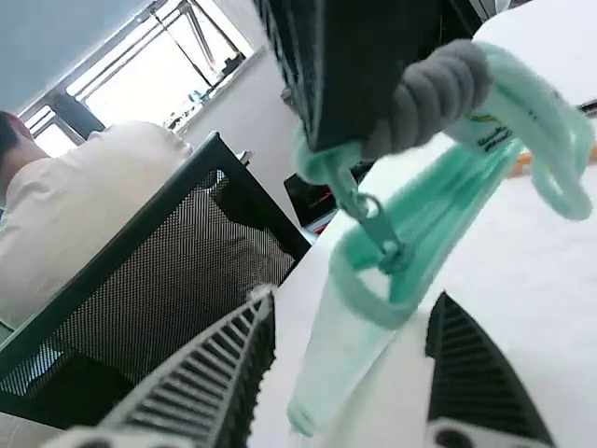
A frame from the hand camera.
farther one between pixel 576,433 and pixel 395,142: pixel 576,433
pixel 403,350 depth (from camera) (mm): 301
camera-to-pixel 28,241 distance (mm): 729
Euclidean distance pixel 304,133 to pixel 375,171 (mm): 488
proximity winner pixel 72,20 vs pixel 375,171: pixel 375,171
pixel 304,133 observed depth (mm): 95
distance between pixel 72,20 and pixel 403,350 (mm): 2517
